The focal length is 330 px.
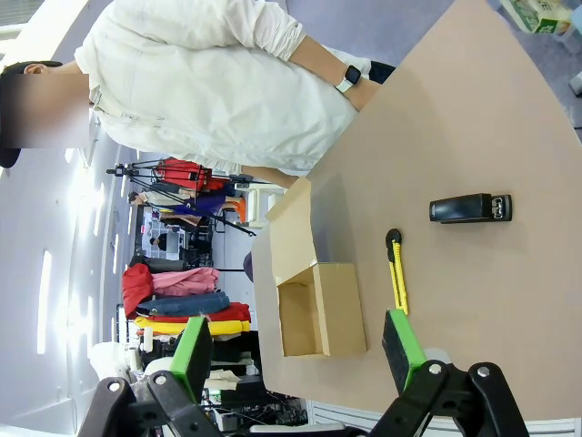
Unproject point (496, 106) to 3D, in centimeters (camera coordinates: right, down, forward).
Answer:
(27.0, -15.5, 35.3)

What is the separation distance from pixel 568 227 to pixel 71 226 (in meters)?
5.019

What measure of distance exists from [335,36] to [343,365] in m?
2.673

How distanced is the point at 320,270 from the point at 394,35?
6.080ft

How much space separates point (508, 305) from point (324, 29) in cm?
305.3

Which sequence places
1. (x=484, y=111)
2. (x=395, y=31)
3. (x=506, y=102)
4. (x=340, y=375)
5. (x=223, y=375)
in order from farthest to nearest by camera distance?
(x=223, y=375) > (x=395, y=31) > (x=340, y=375) > (x=484, y=111) > (x=506, y=102)

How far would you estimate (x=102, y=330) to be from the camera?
5606 millimetres

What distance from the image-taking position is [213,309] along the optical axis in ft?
7.027

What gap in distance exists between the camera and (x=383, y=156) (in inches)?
23.05

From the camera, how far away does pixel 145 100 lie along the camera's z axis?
0.626 m

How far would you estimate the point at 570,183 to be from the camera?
0.263 meters

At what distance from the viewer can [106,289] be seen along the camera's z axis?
6131 millimetres

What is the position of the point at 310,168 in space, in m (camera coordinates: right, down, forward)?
(0.054, -0.155, 0.900)

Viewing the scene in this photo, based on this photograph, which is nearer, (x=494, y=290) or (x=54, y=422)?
(x=494, y=290)

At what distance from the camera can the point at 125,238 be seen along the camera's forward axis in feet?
21.251

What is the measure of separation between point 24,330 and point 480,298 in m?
3.466

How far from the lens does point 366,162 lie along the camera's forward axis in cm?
63.4

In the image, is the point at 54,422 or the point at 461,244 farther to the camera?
the point at 54,422

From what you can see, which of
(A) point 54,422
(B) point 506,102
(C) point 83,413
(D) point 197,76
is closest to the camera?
(B) point 506,102

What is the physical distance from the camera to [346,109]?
728 mm

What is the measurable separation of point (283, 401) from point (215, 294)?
160.1 cm

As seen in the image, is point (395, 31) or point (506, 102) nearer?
point (506, 102)

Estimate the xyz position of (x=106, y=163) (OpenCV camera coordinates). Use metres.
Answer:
(-3.731, -1.246, 5.882)
